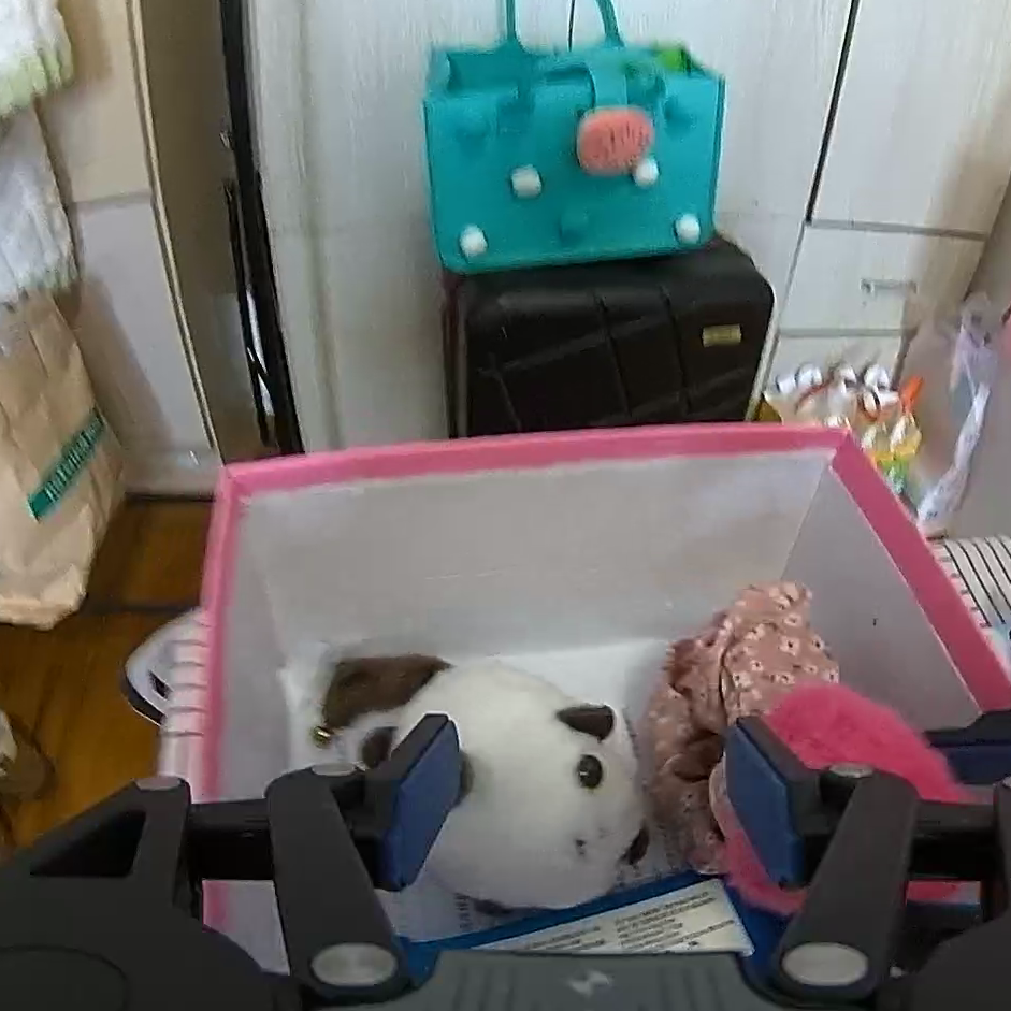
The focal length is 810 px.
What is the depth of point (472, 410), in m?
0.837
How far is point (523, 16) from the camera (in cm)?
73.2
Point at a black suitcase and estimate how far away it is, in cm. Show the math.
Position in the image: (636, 342)
Endpoints: (445, 346), (767, 326)
Size in the image = √((767 − 445)² + (346 − 326)²) = 323 px
True size ≈ 35.4 cm
Depth = focal length × true size ÷ size in the image = 810 × 35.4 ÷ 323 = 88.8 cm
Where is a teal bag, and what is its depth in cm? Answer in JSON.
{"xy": [577, 153], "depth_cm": 68.2}
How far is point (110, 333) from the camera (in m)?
0.983
